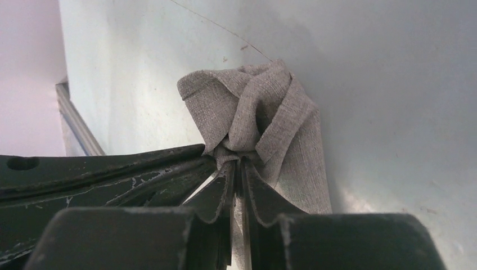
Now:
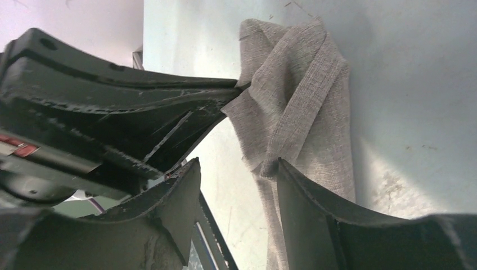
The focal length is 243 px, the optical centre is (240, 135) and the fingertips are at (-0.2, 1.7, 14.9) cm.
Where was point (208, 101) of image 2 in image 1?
[170, 182]
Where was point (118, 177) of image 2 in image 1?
out of view
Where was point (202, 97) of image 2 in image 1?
[162, 180]
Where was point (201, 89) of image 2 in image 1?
[159, 170]
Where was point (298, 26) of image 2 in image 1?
[261, 76]
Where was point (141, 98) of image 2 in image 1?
[71, 210]
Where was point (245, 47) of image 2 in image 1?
[199, 104]
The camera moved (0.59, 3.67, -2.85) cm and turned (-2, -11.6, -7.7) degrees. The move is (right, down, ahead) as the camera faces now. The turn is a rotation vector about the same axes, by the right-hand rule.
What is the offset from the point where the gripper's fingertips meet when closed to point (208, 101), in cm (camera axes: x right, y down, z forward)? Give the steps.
In image 1: (170, 182)
Lens distortion: small
Without the rotation = (170, 182) rotated by (2, 11.6, 7.7) degrees = (216, 165)
Disparity in y = 165 − 101 = 64 px
Pixels from centre = 165 − 135 = 30 px
Depth = (focal length × move down − pixels from centre × move ahead) ÷ disparity = (243 × 3.67 − 30 × (-2.85)) ÷ 64 = (891.81 − (-85.5)) ÷ 64 = 977.31 ÷ 64 = 15.3 cm
Right of the camera = (x − centre x) × depth ÷ focal length = (208 − 240) × 15.3 ÷ 243 = -2.0 cm
Down from the camera = (y − centre y) × depth ÷ focal length = (101 − 135) × 15.3 ÷ 243 = -2.1 cm
Offset = (right, down, depth) − fingertips = (-2.0, -2.1, 15.3) − (-0.2, 1.7, 14.9) = (-1.8, -3.8, 0.4) cm
If I closed now, would that point be between the fingertips? no
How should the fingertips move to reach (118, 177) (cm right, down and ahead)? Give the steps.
In image 1: out of view, so can't triangulate
Depth by eye ≈ 15.6 cm
Right of the camera = (x − centre x) × depth ÷ focal length = (118 − 240) × 15.6 ÷ 243 = -7.8 cm
Down from the camera = (y − centre y) × depth ÷ focal length = (177 − 135) × 15.6 ÷ 243 = 2.7 cm
Offset = (right, down, depth) − fingertips = (-7.8, 2.7, 15.6) − (-0.2, 1.7, 14.9) = (-7.6, 1.0, 0.7) cm
If I closed now, would that point be between the fingertips? no
